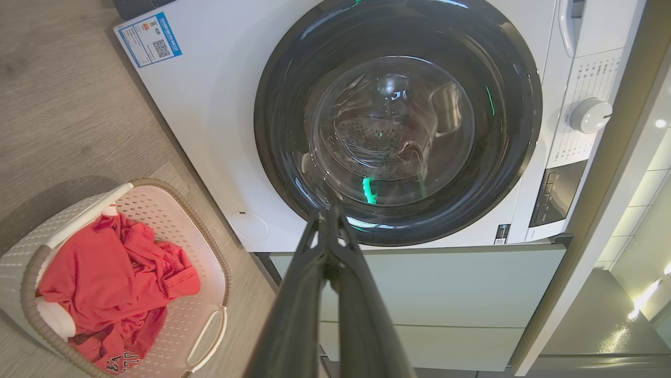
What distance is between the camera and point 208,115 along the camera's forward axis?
1.661 feet

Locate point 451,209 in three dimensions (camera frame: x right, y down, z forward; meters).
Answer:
(0.237, 0.057, 0.522)

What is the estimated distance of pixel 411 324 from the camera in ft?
3.017

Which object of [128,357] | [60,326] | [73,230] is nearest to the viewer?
[73,230]

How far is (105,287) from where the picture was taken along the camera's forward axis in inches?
13.97

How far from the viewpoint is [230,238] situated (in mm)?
748

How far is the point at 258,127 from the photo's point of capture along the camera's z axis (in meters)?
0.462

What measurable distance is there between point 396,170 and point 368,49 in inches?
9.36

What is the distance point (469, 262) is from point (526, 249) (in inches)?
5.31

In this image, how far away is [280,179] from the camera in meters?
0.518

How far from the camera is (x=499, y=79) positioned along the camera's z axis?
380 mm

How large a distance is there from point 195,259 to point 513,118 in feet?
1.982

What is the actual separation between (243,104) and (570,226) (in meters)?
0.785

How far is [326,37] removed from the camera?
363mm

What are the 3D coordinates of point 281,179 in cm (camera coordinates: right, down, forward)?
(-10.5, -0.4, 51.7)

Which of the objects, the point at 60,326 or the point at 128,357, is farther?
the point at 128,357

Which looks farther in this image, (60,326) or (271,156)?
(271,156)

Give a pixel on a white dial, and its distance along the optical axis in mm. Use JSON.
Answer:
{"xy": [590, 114], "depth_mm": 405}
